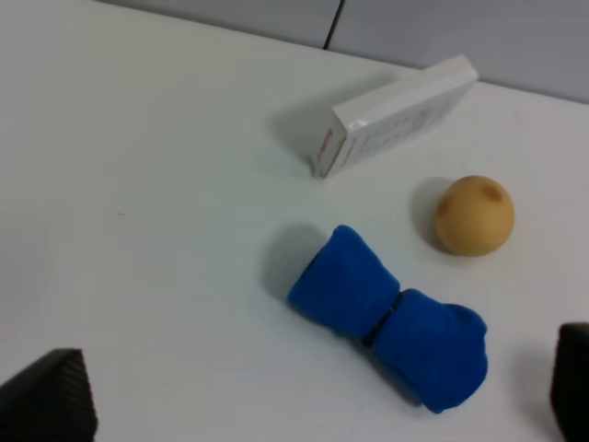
- the white box at x=396, y=114 z distance from camera: 444 millimetres.
- d(the white box at x=396, y=114, the tan egg at x=474, y=215): 101 millimetres.
- depth reading for the tan egg at x=474, y=215: 445 millimetres.
- point x=155, y=342 camera range: 388 millimetres.
- foreground pick, point x=370, y=336 vs point x=439, y=123: Point x=370, y=336.
- 3D distance between point x=436, y=145 and point x=541, y=154: 119 millimetres.
- Euclidean point x=439, y=123–point x=370, y=336: 232 millimetres.
